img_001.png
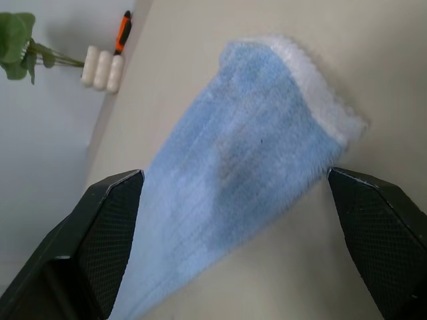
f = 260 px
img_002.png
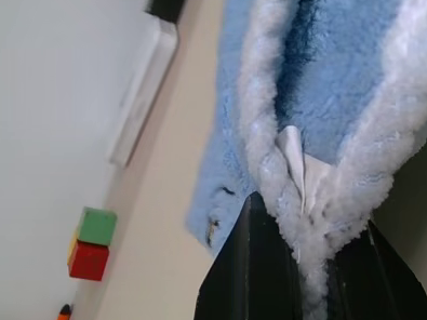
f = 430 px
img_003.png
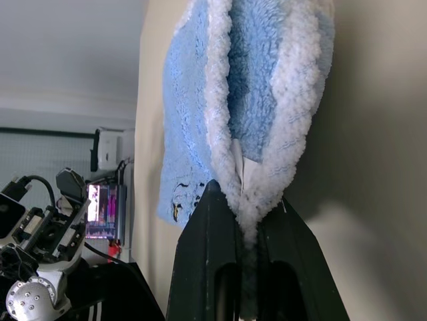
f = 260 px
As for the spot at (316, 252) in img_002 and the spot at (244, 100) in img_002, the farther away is the spot at (244, 100) in img_002.
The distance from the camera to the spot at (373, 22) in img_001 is 3.8in.
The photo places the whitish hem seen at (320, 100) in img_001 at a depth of 4.1in.
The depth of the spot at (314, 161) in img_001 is 4.0in.
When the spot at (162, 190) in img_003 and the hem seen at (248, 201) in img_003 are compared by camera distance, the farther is the spot at (162, 190) in img_003.
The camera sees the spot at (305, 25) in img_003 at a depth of 2.6in.
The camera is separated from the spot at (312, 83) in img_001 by 4.3in.
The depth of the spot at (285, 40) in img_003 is 2.7in.
